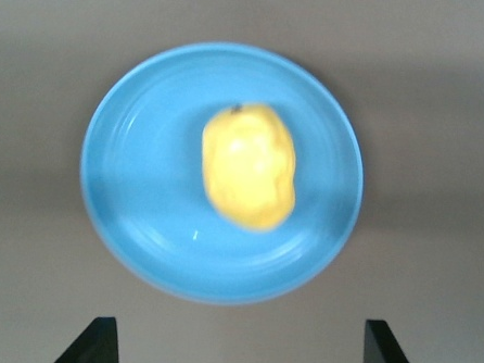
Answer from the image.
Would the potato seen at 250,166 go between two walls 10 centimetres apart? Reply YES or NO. YES.
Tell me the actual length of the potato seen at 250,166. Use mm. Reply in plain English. Physically, the potato seen at 250,166 is about 85 millimetres in length.
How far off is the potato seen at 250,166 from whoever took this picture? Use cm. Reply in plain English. Along the camera's viewing axis, the potato seen at 250,166 is 26.2 centimetres out.
